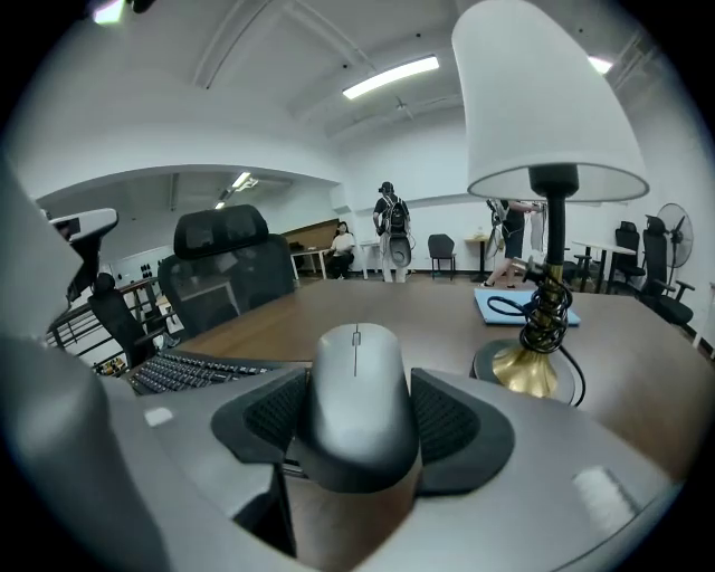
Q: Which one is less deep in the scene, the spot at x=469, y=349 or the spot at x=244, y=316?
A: spot at x=469, y=349
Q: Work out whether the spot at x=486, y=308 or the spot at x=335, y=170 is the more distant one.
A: spot at x=335, y=170
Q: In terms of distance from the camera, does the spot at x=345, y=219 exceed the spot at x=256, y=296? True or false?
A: True.
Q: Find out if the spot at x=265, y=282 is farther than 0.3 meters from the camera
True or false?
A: True.
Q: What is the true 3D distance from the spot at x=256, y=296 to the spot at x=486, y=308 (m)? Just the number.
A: 0.744
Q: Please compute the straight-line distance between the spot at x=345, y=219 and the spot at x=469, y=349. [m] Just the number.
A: 4.125
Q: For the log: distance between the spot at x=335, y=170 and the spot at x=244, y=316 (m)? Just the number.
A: 3.832
